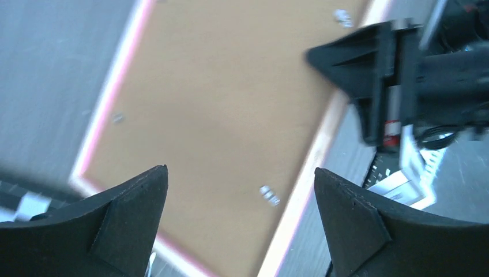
### Is the brown backing board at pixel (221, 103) to the gripper's left or to its right?
left

### How far forward must the end effector still travel before its fingertips draw level with the brown backing board in mm?
144

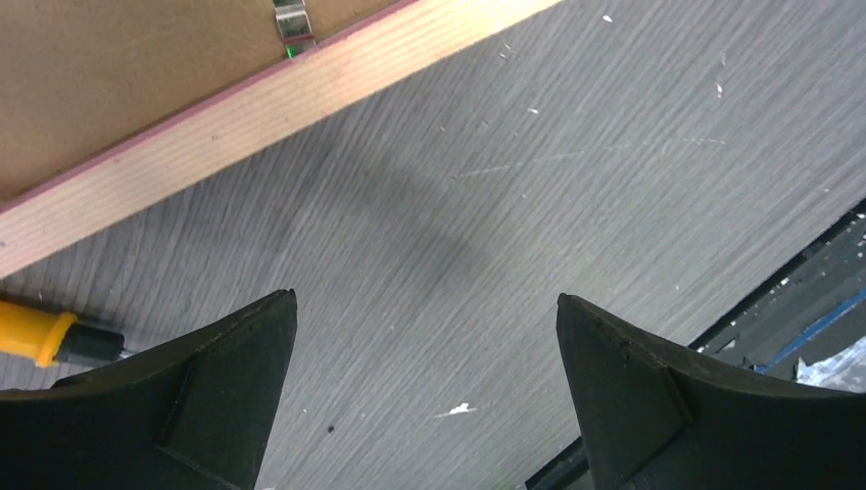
### Is the yellow-handled screwdriver to the gripper's left or to its right?
left

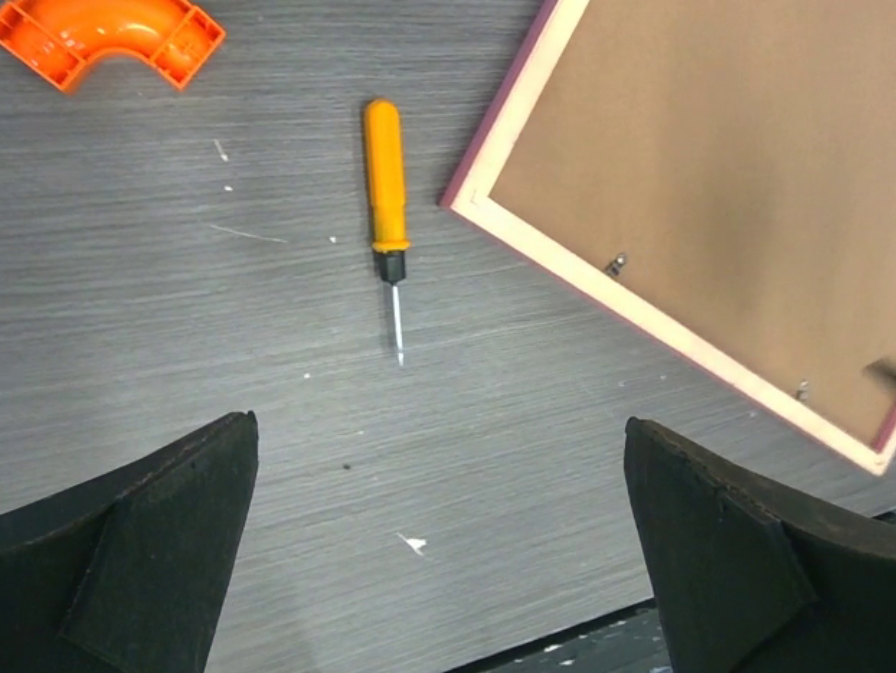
### Is the small yellow-handled screwdriver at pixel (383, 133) to the gripper's left or to its right?
left

